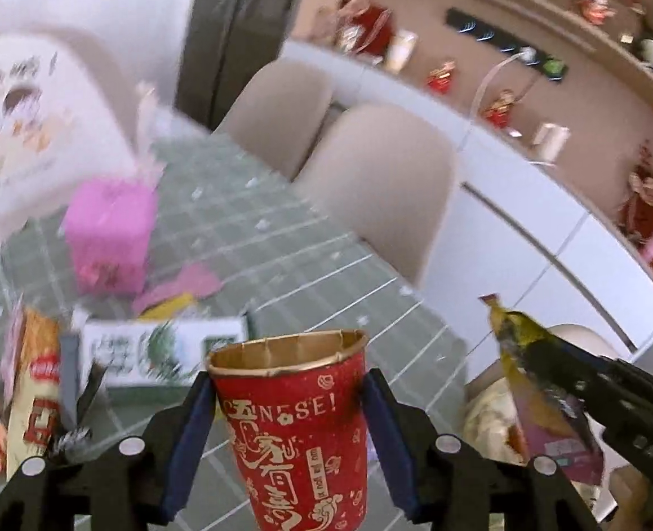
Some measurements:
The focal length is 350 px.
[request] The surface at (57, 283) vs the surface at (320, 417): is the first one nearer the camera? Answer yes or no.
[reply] No
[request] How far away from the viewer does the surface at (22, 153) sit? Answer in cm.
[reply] Roughly 29.0 cm from the viewpoint.
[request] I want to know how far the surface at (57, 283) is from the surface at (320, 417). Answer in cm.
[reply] They're about 32.7 cm apart.
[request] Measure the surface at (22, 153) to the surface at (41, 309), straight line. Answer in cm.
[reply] That's roughly 21.8 cm.
